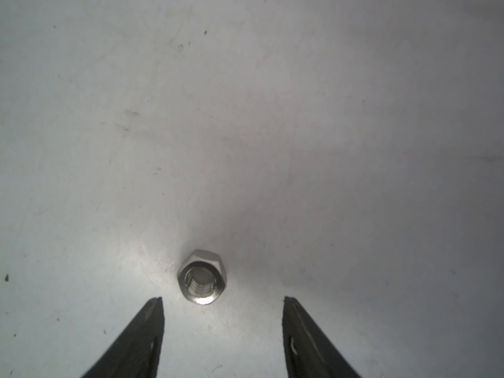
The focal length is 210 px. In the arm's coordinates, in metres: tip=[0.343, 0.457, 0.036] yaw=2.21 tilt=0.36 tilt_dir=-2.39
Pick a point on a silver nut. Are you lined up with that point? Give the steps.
Silver nut: pixel (201, 278)
Where the gripper would land: (228, 293)
Error right in the image: about -0.013 m
Error up in the image: about 0.008 m
Image right, in the arm's axes = (cos(yaw), sin(yaw)) = (cos(2.21), sin(2.21)) = (-0.597, 0.803)
Image up, in the arm's axes = (-sin(yaw), cos(yaw)) = (-0.803, -0.597)
Move = error right * image right + error up * image up = -0.013 * (-0.597, 0.803) + 0.008 * (-0.803, -0.597) = (0.001, -0.015) m
New position = tip + move = (0.343, 0.457) + (0.001, -0.015) = (0.344, 0.442) m
Length of the move = sqrt(0.001^2 + (-0.015)^2) = 0.015 m
Lined up (within 0.02 m)? 0.015 < 0.02, so yes
